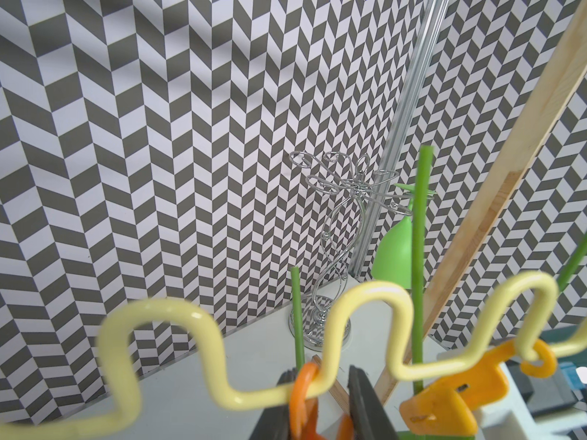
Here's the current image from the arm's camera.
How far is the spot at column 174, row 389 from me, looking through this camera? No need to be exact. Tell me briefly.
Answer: 393 mm.
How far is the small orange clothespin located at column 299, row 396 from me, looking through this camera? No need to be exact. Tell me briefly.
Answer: 72 mm.
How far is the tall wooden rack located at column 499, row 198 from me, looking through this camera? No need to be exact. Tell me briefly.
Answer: 206 mm.
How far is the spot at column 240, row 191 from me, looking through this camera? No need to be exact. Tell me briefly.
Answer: 400 mm.
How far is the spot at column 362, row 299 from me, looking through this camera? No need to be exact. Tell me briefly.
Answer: 69 mm.
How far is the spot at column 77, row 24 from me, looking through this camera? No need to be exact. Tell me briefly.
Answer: 230 mm.
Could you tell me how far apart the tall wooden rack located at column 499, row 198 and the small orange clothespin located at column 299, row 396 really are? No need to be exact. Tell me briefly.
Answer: Straight line: 234 mm.
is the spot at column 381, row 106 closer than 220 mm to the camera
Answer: No
